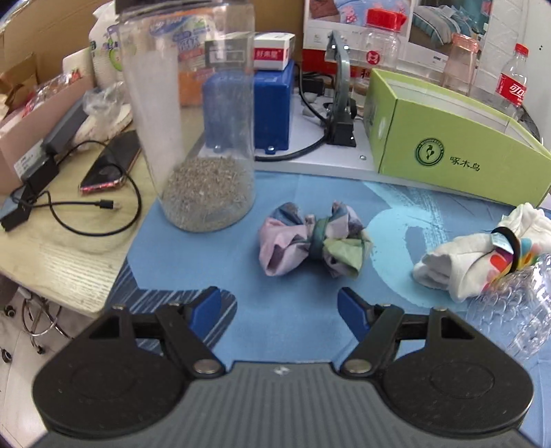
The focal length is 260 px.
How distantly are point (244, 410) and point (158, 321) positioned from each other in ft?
0.18

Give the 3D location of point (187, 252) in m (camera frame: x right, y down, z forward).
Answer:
(-0.081, 0.020, 0.204)

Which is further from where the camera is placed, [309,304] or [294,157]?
[294,157]

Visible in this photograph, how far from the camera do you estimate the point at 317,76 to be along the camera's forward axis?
0.43 metres

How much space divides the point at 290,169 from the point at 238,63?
0.492 feet

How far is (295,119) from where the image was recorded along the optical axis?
1.137ft

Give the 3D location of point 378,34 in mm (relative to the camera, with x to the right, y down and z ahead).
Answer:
(144, -295, 286)

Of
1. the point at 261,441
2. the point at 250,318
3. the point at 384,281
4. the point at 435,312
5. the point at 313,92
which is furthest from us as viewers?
the point at 313,92

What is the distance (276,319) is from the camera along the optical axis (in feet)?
0.56

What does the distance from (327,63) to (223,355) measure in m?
0.51

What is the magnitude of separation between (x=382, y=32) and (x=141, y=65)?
35.2 centimetres

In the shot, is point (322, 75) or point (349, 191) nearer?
point (349, 191)

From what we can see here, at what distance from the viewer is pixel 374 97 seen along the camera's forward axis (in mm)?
289

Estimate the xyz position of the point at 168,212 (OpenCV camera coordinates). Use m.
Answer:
(-0.102, -0.015, 0.210)

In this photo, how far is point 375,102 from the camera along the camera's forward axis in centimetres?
28.1

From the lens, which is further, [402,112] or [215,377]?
[402,112]

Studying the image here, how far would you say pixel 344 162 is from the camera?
276 millimetres

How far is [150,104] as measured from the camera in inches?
5.19

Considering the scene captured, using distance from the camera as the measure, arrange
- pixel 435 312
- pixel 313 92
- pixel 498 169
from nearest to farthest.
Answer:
pixel 435 312 → pixel 498 169 → pixel 313 92

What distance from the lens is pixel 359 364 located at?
0.06 meters

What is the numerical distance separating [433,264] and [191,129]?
19.9cm

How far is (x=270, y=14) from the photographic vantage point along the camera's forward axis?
0.35m

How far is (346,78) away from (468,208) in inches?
8.73
